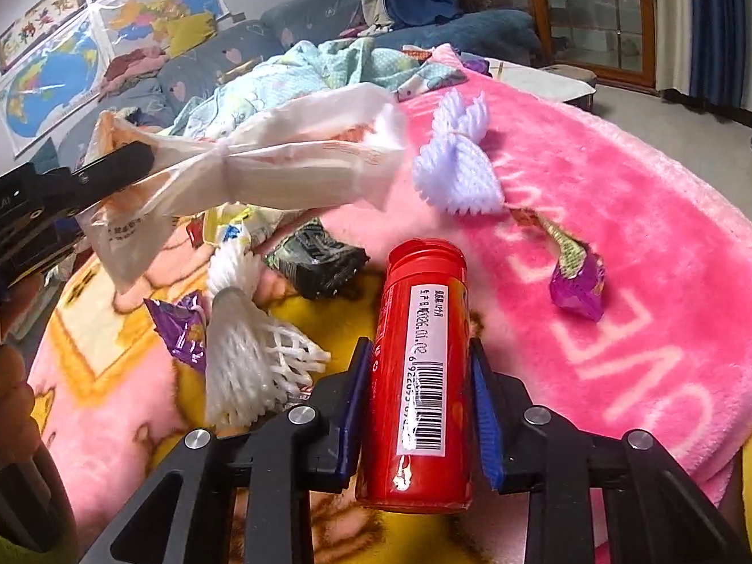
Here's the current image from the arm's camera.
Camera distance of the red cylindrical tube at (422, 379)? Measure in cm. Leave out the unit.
9.5
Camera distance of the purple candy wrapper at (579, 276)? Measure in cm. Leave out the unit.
14.6
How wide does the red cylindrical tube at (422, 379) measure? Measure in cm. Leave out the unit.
3.1
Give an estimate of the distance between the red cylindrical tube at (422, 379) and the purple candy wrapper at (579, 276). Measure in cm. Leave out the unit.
9.2
